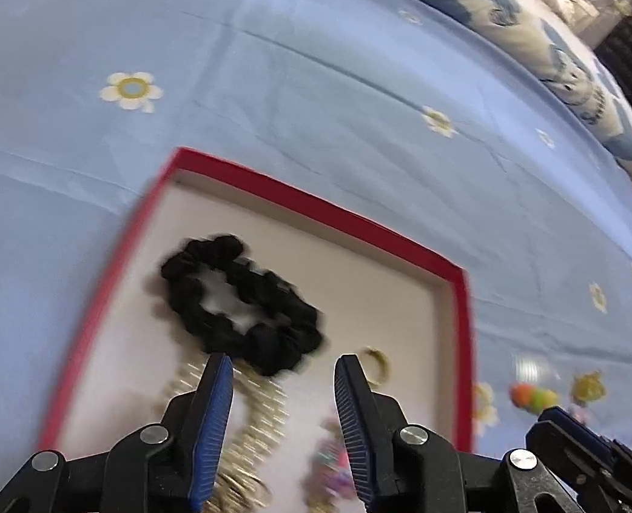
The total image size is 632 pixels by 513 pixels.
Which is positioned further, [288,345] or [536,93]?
[536,93]

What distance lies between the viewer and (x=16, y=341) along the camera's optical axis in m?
0.131

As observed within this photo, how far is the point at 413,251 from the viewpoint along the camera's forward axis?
250 millimetres

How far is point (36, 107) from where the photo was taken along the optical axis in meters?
0.190

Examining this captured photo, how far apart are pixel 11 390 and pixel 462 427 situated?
244mm

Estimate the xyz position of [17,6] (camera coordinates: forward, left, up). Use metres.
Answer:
(0.221, 0.291, 0.261)

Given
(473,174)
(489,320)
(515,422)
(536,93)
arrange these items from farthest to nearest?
(536,93), (473,174), (489,320), (515,422)

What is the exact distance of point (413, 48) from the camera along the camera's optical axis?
1.549 ft

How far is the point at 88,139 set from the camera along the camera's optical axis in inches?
7.84

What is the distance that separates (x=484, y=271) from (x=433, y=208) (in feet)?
0.235

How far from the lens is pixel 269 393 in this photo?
17.0cm

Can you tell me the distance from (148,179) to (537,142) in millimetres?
594

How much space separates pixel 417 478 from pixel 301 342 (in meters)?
0.114

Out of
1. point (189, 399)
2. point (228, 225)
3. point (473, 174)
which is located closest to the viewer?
point (189, 399)

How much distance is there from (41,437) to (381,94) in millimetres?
399

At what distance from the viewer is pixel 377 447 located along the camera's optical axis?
0.244ft

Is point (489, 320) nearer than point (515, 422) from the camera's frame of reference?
No

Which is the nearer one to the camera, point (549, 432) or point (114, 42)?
point (549, 432)

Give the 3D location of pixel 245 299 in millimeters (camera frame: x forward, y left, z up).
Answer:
(189, 36, -22)

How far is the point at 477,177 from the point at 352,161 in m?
0.164

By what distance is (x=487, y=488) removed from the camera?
63 millimetres

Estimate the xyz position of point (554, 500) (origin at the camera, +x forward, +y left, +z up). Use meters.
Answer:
(0.052, -0.050, -0.048)

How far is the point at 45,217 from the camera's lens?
16.6 centimetres
